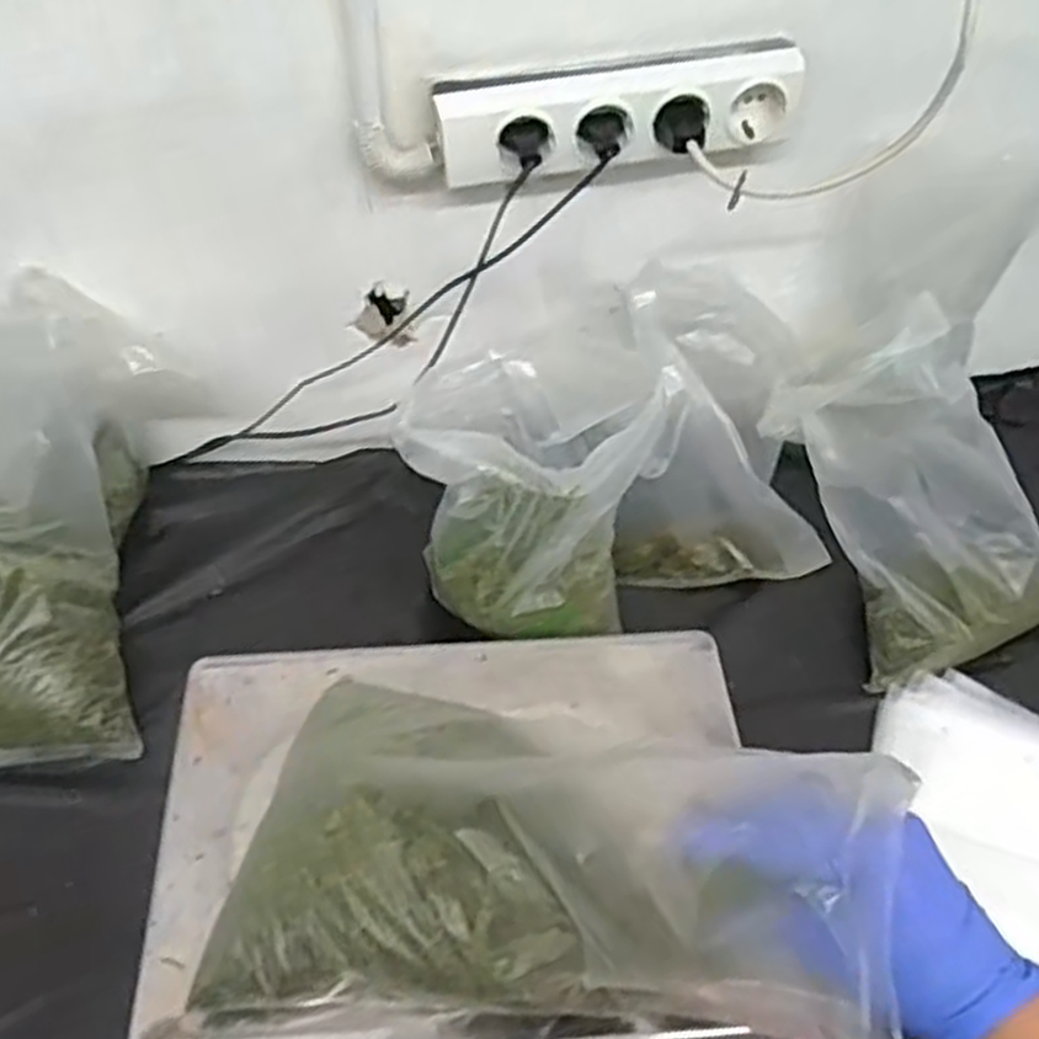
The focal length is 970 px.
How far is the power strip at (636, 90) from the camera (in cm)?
63.1
